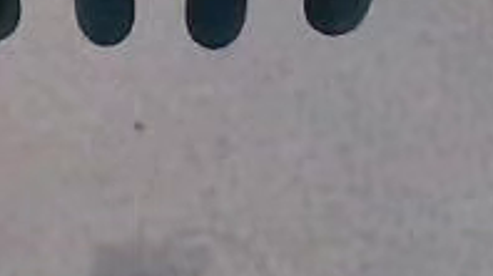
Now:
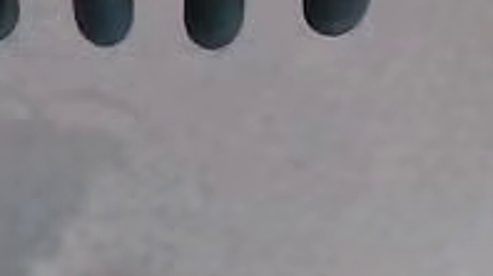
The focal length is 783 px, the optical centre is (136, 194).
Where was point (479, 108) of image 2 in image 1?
out of view
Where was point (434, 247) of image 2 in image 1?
out of view
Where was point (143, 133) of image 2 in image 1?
out of view
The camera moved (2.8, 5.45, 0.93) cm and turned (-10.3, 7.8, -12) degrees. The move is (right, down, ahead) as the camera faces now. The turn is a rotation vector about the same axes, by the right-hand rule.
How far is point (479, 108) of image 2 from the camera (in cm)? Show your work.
Match in image 1: out of view, so can't triangulate
Depth by eye ~ 55.6 cm
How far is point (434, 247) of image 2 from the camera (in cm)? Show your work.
Match in image 1: out of view, so can't triangulate
Depth by eye ~ 54.3 cm
